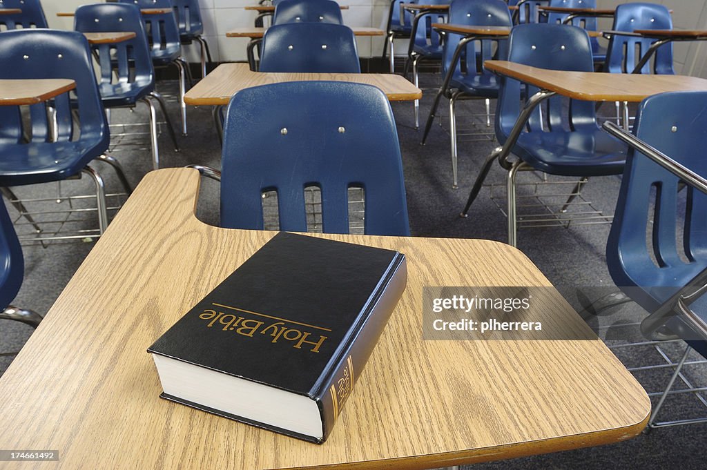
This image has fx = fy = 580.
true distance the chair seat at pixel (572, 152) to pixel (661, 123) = 49.8 centimetres.
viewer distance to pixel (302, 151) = 100.9 centimetres.
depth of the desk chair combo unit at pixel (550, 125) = 183.7 centimetres.
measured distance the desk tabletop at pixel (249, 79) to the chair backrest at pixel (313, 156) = 70.9 centimetres.
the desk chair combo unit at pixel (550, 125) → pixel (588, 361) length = 136.2 centimetres.
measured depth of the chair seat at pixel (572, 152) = 162.8 centimetres.
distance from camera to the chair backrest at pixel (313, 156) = 101.2 centimetres.
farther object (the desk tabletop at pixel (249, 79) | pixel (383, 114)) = The desk tabletop at pixel (249, 79).
